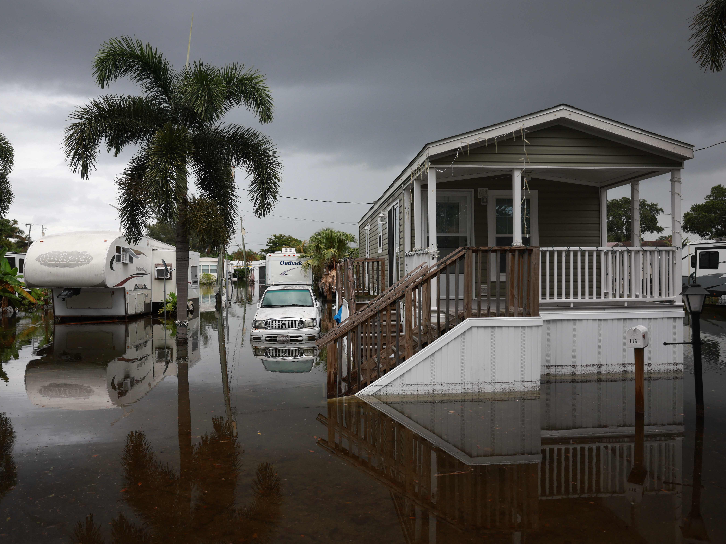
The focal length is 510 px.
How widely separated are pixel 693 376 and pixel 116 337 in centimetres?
1345

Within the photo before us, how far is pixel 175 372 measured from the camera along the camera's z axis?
9315 mm

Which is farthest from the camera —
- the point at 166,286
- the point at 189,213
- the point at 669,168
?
the point at 166,286

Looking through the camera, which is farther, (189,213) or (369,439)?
(189,213)

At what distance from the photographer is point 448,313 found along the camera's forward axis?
24.2 ft

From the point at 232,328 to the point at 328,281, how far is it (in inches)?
428

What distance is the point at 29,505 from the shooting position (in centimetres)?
394

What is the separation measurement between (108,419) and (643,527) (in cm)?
585

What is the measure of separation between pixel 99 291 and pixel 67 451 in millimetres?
13847

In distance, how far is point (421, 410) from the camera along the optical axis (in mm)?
6716

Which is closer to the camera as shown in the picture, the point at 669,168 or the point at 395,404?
the point at 395,404

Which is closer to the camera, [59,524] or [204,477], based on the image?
[59,524]

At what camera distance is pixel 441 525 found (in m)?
3.71

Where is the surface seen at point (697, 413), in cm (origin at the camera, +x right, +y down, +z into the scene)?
(414, 175, 643)

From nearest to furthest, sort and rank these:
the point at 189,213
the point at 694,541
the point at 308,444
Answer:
the point at 694,541
the point at 308,444
the point at 189,213

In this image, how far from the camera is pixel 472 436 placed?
5694mm

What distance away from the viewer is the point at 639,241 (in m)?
10.3

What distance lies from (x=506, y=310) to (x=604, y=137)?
4334mm

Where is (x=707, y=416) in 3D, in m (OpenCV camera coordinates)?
(4.32, 1.81, 6.51)

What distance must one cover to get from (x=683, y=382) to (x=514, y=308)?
3.32 m

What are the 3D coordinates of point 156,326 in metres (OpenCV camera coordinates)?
(-6.80, 1.81, 16.57)

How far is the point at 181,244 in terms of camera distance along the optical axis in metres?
14.7

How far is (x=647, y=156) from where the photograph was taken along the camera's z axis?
9470 millimetres
